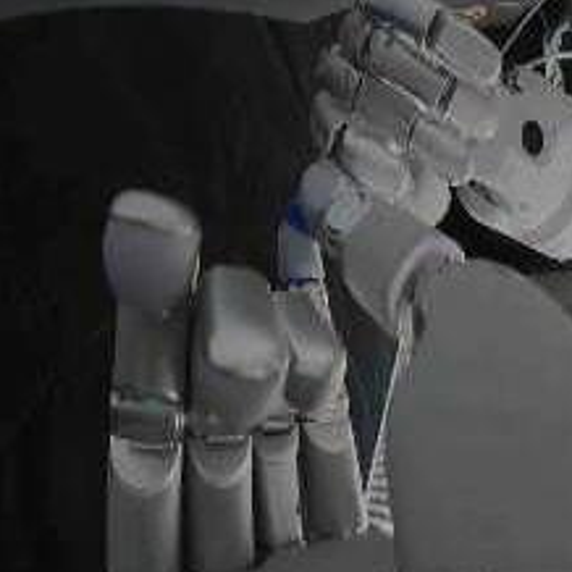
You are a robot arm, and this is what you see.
Input: how far away is the spot at column 95, row 415 from the camera in this shot
a) 60.5 cm b) 37.4 cm
Output: a
Input: the spot at column 226, row 19 further from lens than the spot at column 263, row 148
a) Yes b) No
Output: b
Input: What is the true 3D distance from the spot at column 253, row 198 to the spot at column 226, row 19?
a) 160.0 cm b) 47.9 cm c) 71.6 cm d) 107.0 cm
Output: b
Input: What distance is the spot at column 253, row 198 from the camera at?
a) 116.3 cm b) 179.5 cm
Output: a
Input: Which is further into the scene, the spot at column 253, row 27 or the spot at column 69, row 329?
a) the spot at column 69, row 329 b) the spot at column 253, row 27
Output: b
